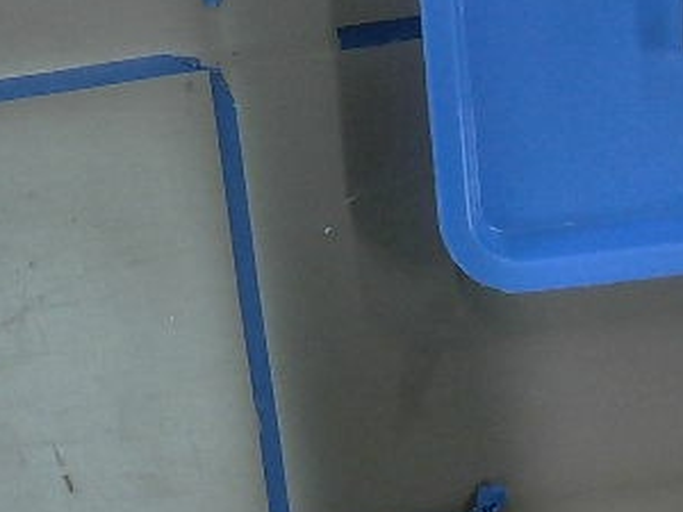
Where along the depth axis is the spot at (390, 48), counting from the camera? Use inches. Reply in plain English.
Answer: Approximately 19 inches.
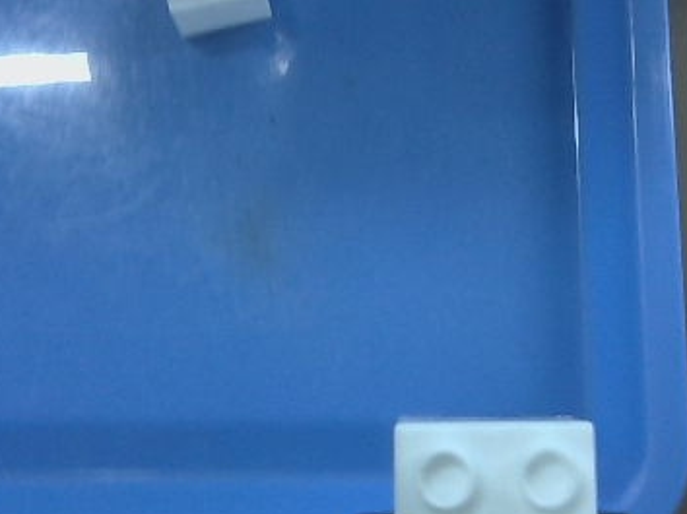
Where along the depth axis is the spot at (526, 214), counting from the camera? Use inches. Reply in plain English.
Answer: Approximately 12 inches.
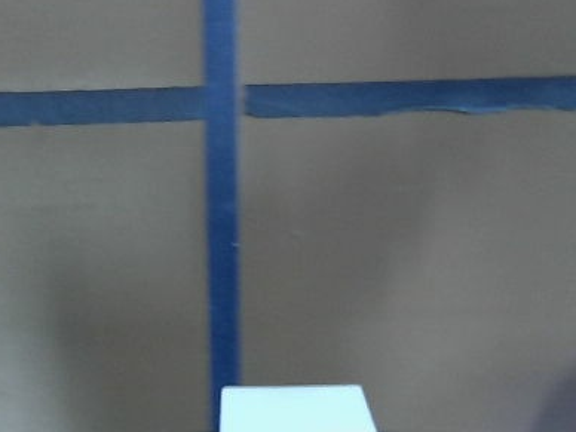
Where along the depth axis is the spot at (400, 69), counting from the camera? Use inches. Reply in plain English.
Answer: Approximately 9 inches.
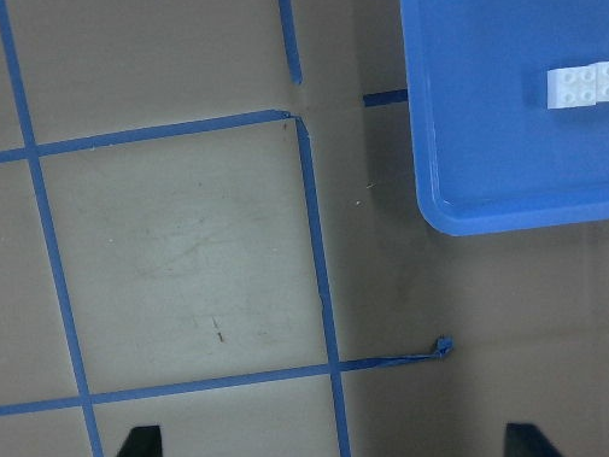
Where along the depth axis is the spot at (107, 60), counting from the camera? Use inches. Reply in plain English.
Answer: Approximately 19 inches.
